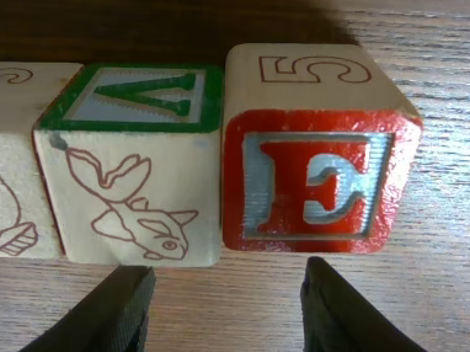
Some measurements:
**If this photo were rotated 180 degrees, which side would the green block seen at [122, 97] be on, right or left?**
right

**The red-marked block seen at [324, 122] lands on which side, right or left, if the image is flipped side-to-side?**
left

**If the green block seen at [122, 97] were nudged slightly to the right from the camera's view, would the green block seen at [122, 97] and the red-marked block seen at [324, 122] end up further apart or closer together?**
closer together

